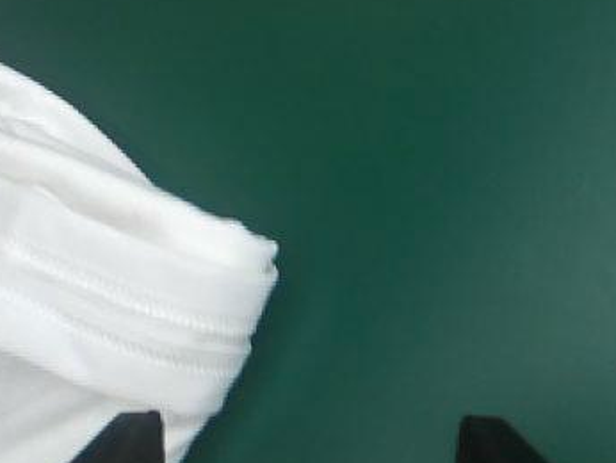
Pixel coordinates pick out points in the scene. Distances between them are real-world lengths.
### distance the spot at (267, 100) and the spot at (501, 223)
~9.5 cm

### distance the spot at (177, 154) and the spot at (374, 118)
~7.5 cm

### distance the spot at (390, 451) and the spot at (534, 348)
~5.5 cm

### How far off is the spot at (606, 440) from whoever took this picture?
~25.6 cm

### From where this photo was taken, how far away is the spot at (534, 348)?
~26.9 cm

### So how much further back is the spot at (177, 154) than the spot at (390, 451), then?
~5.1 cm

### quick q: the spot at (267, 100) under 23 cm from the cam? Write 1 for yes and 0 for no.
0

